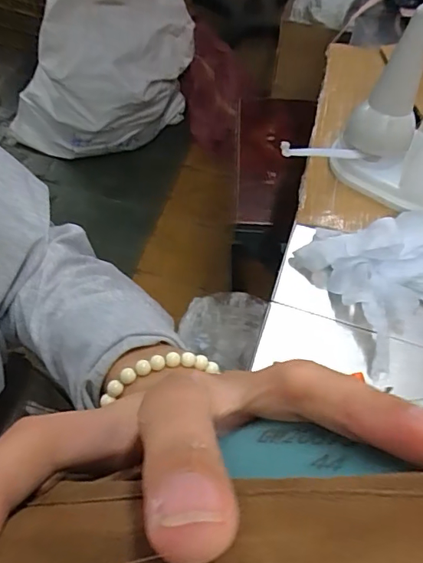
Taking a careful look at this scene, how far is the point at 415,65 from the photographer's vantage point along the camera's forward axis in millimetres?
481

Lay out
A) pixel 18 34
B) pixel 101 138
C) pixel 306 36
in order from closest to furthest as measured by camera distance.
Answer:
pixel 306 36, pixel 101 138, pixel 18 34

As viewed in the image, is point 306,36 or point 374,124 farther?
point 306,36

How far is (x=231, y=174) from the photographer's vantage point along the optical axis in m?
1.571

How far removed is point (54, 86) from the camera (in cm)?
139.2

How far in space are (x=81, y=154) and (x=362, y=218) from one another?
47.74 inches

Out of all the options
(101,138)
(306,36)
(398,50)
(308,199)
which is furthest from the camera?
(101,138)

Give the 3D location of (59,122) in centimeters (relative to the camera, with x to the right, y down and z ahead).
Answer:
(-45.4, -47.5, 145.1)

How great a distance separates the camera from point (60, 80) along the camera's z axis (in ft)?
4.471

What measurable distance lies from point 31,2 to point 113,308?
5.353 ft

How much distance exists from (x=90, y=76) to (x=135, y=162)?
342 mm

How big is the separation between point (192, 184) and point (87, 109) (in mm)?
394

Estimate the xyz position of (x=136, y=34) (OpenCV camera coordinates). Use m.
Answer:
(-0.205, -0.680, 1.337)

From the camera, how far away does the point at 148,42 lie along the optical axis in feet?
4.446

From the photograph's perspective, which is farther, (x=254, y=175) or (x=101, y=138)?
(x=101, y=138)

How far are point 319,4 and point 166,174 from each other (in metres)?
0.650

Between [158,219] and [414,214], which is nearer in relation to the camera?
[414,214]

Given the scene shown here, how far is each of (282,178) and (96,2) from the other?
0.843 meters

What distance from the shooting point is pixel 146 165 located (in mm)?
1616

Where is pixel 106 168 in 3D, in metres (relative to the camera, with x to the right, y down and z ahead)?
(-0.345, -0.373, 1.596)

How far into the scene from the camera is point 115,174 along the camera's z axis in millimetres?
1597

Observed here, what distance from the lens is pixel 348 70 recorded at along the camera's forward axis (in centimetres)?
63.8

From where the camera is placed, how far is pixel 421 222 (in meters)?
0.508
